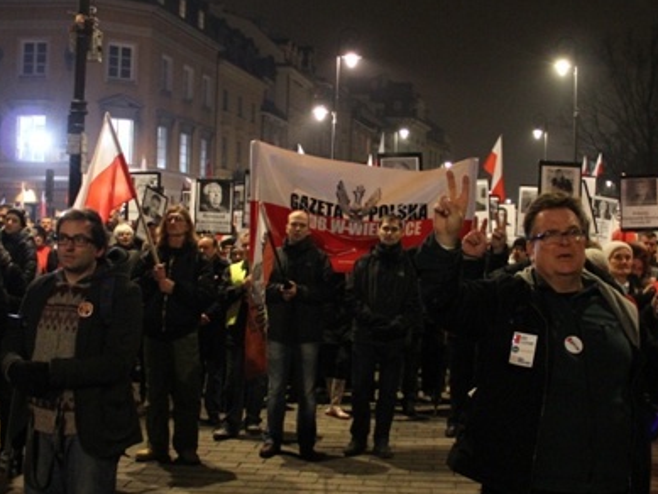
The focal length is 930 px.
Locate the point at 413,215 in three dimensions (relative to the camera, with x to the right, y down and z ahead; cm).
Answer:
(91, -34, 1000)

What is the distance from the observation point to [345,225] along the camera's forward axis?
9.82 m

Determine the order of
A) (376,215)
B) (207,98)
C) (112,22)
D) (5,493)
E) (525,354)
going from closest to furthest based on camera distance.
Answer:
1. (525,354)
2. (5,493)
3. (376,215)
4. (112,22)
5. (207,98)

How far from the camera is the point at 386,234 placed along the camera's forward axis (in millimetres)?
8605

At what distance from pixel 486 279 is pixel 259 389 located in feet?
20.9

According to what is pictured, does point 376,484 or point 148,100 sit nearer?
point 376,484

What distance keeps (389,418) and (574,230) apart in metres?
5.30

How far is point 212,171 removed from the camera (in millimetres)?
63092

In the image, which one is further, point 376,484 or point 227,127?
point 227,127

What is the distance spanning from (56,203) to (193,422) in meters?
46.6

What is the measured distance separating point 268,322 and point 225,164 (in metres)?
58.3

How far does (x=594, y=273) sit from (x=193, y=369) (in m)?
4.56

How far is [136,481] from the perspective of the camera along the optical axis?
25.0 feet

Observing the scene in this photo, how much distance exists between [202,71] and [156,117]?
7.33m

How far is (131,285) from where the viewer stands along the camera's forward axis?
484 cm

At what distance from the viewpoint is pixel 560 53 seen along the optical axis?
27.7 meters

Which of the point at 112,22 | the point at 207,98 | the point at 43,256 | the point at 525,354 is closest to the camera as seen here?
the point at 525,354

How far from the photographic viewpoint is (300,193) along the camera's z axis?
936 centimetres

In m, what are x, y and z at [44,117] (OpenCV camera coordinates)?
(-15.95, -7.26, 52.09)

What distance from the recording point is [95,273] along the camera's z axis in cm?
481

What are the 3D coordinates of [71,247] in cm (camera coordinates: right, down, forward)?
(-131, 0, 473)

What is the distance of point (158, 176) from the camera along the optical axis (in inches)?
606

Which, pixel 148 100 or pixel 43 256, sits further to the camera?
pixel 148 100
